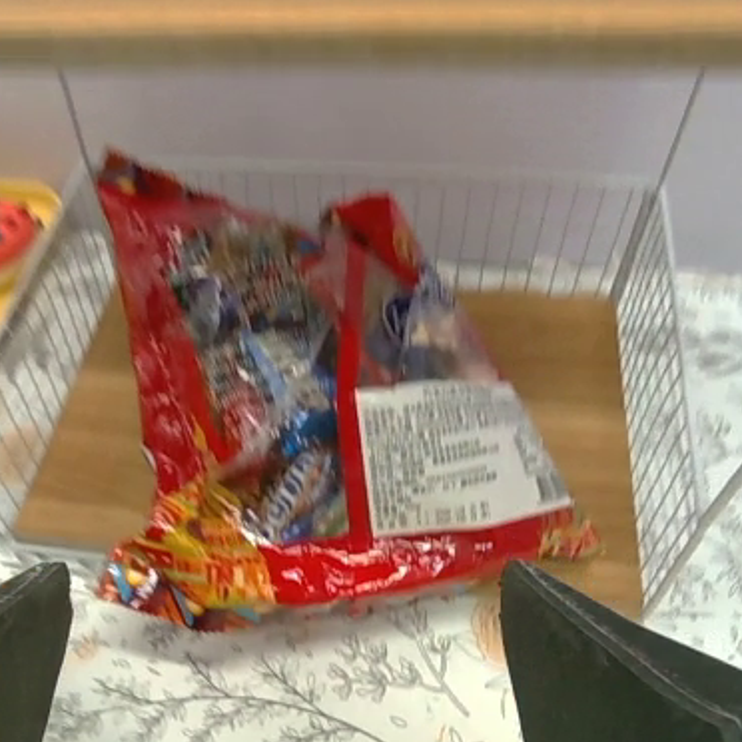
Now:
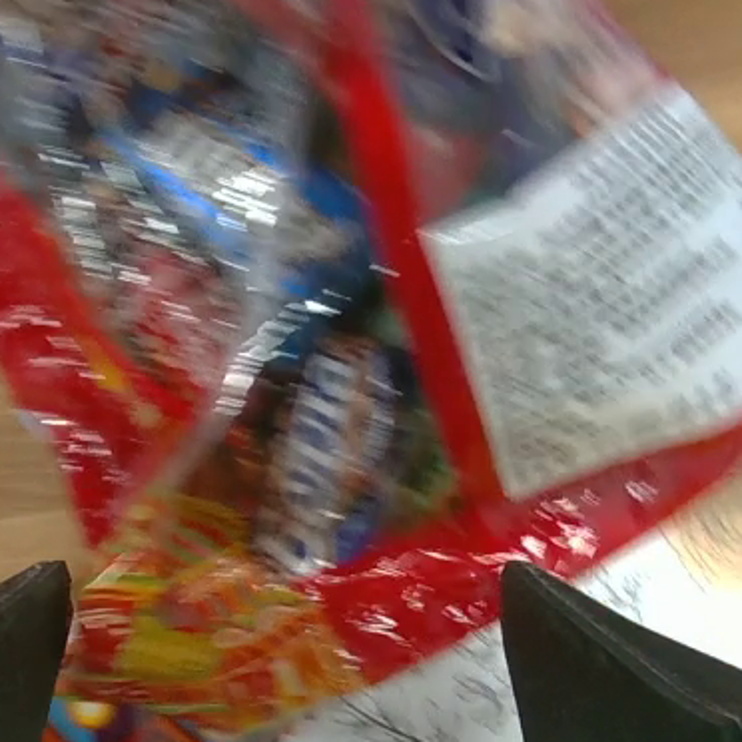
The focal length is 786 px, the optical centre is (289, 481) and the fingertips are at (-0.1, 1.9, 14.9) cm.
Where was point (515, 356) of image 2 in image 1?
[385, 457]
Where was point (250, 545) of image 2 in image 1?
[242, 523]
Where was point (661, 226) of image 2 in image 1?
[464, 426]
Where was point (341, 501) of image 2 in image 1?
[292, 518]
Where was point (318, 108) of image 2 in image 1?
[330, 338]
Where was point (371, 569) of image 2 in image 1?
[298, 546]
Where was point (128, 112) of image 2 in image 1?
[253, 323]
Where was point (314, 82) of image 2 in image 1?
[332, 327]
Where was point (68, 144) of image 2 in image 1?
[222, 329]
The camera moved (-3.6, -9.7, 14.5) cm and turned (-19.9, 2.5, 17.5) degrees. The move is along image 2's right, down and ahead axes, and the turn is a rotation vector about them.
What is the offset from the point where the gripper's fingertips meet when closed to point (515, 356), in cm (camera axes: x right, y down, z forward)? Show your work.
Match in image 1: (385, 457)
Lens distortion: small
With the camera's turn undone = (385, 457) rotated by (19.9, -2.5, -17.5) degrees = (300, 149)
Parallax in x = 300 - 515 = -215 px
Pixels from centre = 300 - 289 = 11 px
Depth = (focal length × move right - pixels from centre × move ahead) / parallax = (786 × (-3.6) - 11 × 14.5) / (-215) = (-2829.6 - 159.5) / (-215) = -2989.1 / (-215) = 13.9 cm
Right of the camera = (x - centre x) × depth / focal length = (515 - 289) × 13.9 / 786 = 4.0 cm
Down from the camera = (y - centre y) × depth / focal length = (356 - 481) × 13.9 / 786 = -2.2 cm
Offset = (right, down, depth) - fingertips = (4.0, -2.2, 13.9) - (-0.1, 1.9, 14.9) = (4.1, -4.1, -1.0) cm
Would closing now pinch that exact spot? no
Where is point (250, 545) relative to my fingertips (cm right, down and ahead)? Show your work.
Match in image 1: (242, 523)
Lens distortion: small
With the camera's turn undone = (242, 523) rotated by (19.9, -2.5, -17.5) degrees = (178, 266)
Parallax in y = 266 - 545 = -279 px
Pixels from centre = 266 - 481 = -215 px
Depth = (focal length × move down - pixels from centre × move ahead) / parallax = (786 × (-9.7) - (-215) × 14.5) / (-279) = (-7624.2 - (-3117.5)) / (-279) = -4506.7 / (-279) = 16.2 cm
Right of the camera = (x - centre x) × depth / focal length = (250 - 289) × 16.2 / 786 = -0.8 cm
Down from the camera = (y - centre y) × depth / focal length = (545 - 481) × 16.2 / 786 = 1.3 cm
Offset = (right, down, depth) - fingertips = (-0.8, 1.3, 16.2) - (-0.1, 1.9, 14.9) = (-0.7, -0.6, 1.3) cm
Would closing now pinch that exact spot? maybe
